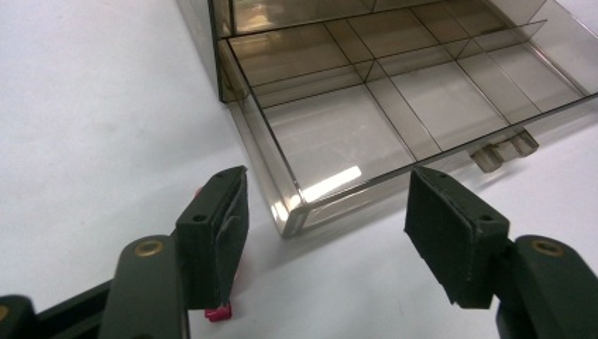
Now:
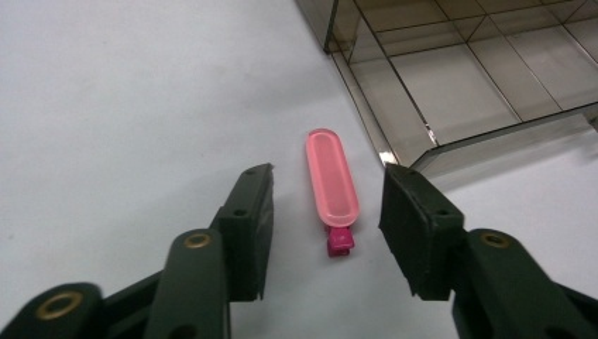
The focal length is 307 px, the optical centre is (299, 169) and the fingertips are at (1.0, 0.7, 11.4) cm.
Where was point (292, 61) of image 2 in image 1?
[190, 113]
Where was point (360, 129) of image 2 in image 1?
[253, 180]
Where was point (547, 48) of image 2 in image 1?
[442, 83]
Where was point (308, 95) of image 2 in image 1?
[202, 148]
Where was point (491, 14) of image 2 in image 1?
[380, 58]
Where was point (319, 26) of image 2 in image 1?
[213, 78]
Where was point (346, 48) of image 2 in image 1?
[241, 98]
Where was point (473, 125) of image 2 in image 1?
[369, 166]
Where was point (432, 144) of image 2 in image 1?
[298, 203]
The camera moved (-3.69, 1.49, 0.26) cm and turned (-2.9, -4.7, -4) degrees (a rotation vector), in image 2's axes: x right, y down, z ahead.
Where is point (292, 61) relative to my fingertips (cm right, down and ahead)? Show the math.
Match in image 1: (190, 113)
Lens distortion: small
Corrected for the turn = (190, 113) rotated by (2.9, 4.7, 4) degrees = (221, 92)
Shift in x = 221 - 292 = -71 px
Pixels from centre = 221 - 299 = -78 px
Depth = (focal length · move right - pixels from centre · move ahead) / shift = (307 · (-3.69) - (-78) · 0.26) / (-71) = (-1132.83 - (-20.28)) / (-71) = -1112.55 / (-71) = 15.7 cm
Right of the camera = (x - centre x) · depth / focal length = (292 - 299) · 15.7 / 307 = -0.4 cm
Down from the camera = (y - centre y) · depth / focal length = (61 - 169) · 15.7 / 307 = -5.5 cm
Offset = (right, down, depth) - fingertips = (-0.4, -5.5, 15.7) - (1.0, 0.7, 11.4) = (-1.4, -6.2, 4.3) cm
Between the fingers? no
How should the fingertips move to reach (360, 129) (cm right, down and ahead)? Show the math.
Match in image 1: (253, 180)
Lens distortion: small
Corrected for the turn = (253, 180) rotated by (2.9, 4.7, 4) degrees = (278, 162)
Shift in x = 278 - 360 = -82 px
Pixels from centre = 278 - 299 = -21 px
Depth = (focal length · move right - pixels from centre · move ahead) / shift = (307 · (-3.69) - (-21) · 0.26) / (-82) = (-1132.83 - (-5.46)) / (-82) = -1127.37 / (-82) = 13.7 cm
Right of the camera = (x - centre x) · depth / focal length = (360 - 299) · 13.7 / 307 = 2.7 cm
Down from the camera = (y - centre y) · depth / focal length = (129 - 169) · 13.7 / 307 = -1.8 cm
Offset = (right, down, depth) - fingertips = (2.7, -1.8, 13.7) - (1.0, 0.7, 11.4) = (1.7, -2.5, 2.3) cm
Between the fingers? no
